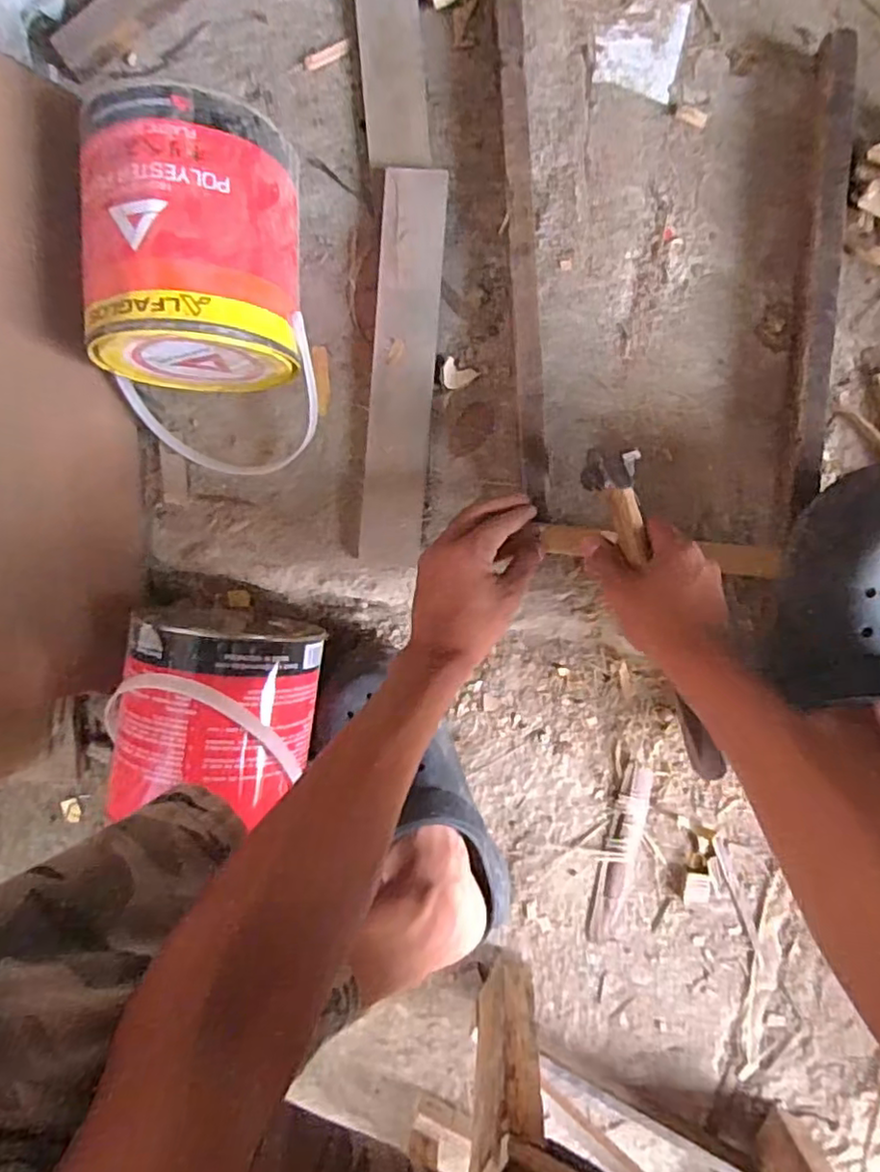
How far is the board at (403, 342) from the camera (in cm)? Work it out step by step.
Edge pixels: (418, 169), (388, 567)
Actual size: about 34.2 cm
Apparent size = sqrt((418 - 388)^2 + (567 - 169)^2) = 399 px
Focal length: about 650 px
Depth = focal length * actual size / apparent size = 650 * 34.2 / 399 = 55.7 cm
